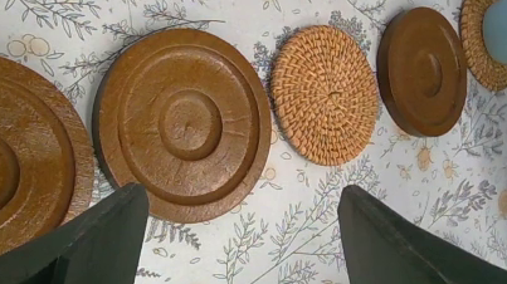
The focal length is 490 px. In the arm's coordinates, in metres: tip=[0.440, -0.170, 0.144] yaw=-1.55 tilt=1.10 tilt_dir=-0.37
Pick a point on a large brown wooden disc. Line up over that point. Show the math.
Large brown wooden disc: at (181, 107)
Where the gripper would land: (95, 187)
Gap right in the image ≈ 0.045 m
Gap up in the image ≈ 0.044 m
Image right, in the arm's axes = (cos(yaw), sin(yaw)) = (cos(-1.55), sin(-1.55)) = (0.021, -1.000)
Image up, in the arm's axes = (-sin(yaw), cos(yaw)) = (1.000, 0.021)
Move = gap right · image right + gap up · image up = 0.045 · (0.021, -1.000) + 0.044 · (1.000, 0.021) = (0.045, -0.044) m
Goal = tip + move = (0.440, -0.170) + (0.045, -0.044) = (0.485, -0.214) m
Distance to move = √(0.045² + (-0.044)²) = 0.063 m
Already lined up (within 0.02 m)? 0.063 ≥ 0.02, so no
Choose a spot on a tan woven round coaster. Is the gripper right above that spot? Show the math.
Tan woven round coaster: at (323, 82)
Where the gripper would land: (95, 187)
Gap right in the image ≈ 0.154 m
Gap up in the image ≈ 0.071 m
Image right, in the arm's axes = (cos(yaw), sin(yaw)) = (cos(-1.55), sin(-1.55)) = (0.021, -1.000)
Image up, in the arm's axes = (-sin(yaw), cos(yaw)) = (1.000, 0.021)
Move = gap right · image right + gap up · image up = 0.154 · (0.021, -1.000) + 0.071 · (1.000, 0.021) = (0.074, -0.153) m
Goal = tip + move = (0.440, -0.170) + (0.074, -0.153) = (0.514, -0.323) m
Distance to move = √(0.074² + (-0.153)²) = 0.170 m
Lined up (within 0.02 m)? 0.170 ≥ 0.02, so no
